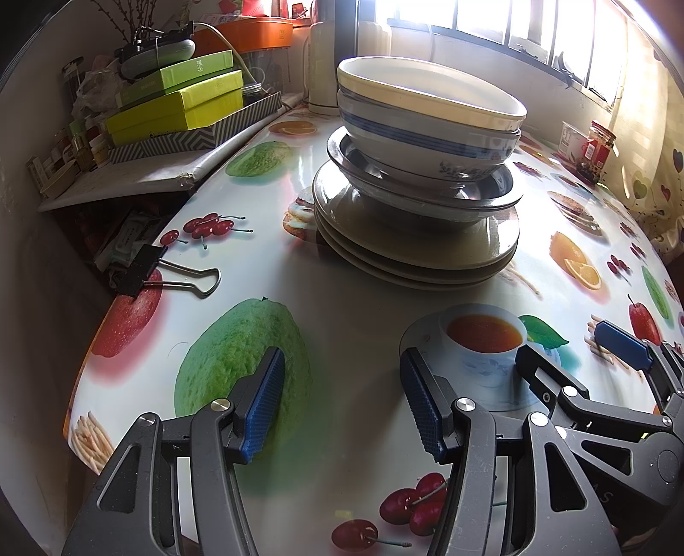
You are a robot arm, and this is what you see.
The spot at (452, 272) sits 13.1 cm from the camera.
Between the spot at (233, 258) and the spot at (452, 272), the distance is 14.0 cm.
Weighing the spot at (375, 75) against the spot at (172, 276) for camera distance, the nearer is the spot at (375, 75).
